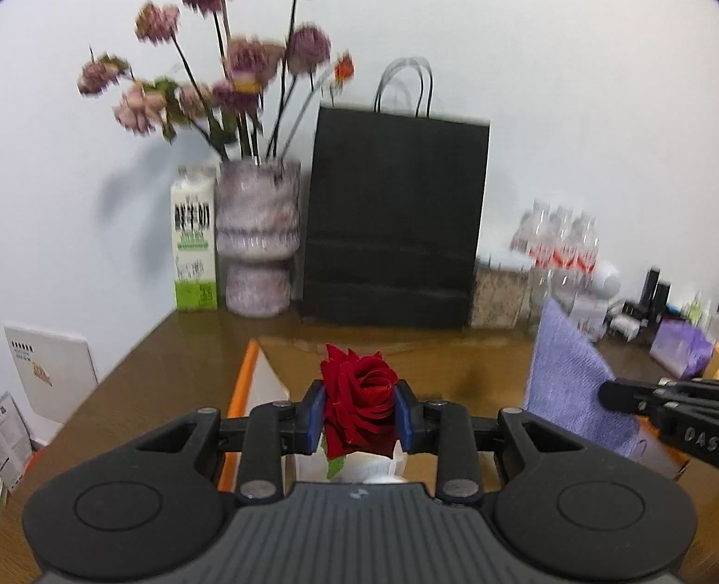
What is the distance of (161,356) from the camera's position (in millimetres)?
389

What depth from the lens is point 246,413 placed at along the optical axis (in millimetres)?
221

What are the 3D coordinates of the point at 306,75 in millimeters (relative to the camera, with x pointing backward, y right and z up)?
(-375, -67, 278)

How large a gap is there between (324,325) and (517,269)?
322 millimetres

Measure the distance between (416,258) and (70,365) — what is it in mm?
915

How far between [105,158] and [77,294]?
0.33 meters

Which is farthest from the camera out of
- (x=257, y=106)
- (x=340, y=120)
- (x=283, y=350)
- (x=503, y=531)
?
(x=340, y=120)

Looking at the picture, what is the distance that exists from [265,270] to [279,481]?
47.5cm

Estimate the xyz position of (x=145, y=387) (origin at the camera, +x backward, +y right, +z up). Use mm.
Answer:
(-324, -241, -106)

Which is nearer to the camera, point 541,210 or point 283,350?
point 283,350

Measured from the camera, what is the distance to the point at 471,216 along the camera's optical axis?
487 mm

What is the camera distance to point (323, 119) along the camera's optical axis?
45.2 cm

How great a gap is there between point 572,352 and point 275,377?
0.844 feet

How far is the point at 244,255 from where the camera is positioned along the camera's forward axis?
48.3 cm

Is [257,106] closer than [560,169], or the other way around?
[257,106]

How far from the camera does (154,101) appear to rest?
0.33 m

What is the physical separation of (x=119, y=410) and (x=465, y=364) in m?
0.37

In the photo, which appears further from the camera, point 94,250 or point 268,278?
point 94,250

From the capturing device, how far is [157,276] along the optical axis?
0.62 m

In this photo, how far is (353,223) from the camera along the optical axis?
0.49m

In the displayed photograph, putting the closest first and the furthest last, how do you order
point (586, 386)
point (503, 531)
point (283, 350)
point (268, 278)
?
point (503, 531)
point (586, 386)
point (283, 350)
point (268, 278)

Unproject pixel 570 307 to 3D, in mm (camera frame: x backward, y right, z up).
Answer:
(-528, 373, -25)

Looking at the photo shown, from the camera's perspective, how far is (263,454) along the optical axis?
0.07 metres
